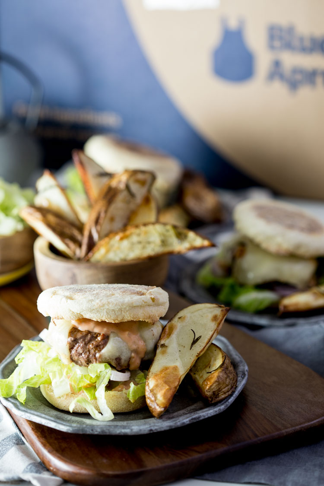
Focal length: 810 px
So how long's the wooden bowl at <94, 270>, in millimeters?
114

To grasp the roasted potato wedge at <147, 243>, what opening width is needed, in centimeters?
2.8

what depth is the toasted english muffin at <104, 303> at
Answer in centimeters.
53.6

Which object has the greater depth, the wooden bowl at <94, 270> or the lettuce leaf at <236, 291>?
lettuce leaf

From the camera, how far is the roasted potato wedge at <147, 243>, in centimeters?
69.5

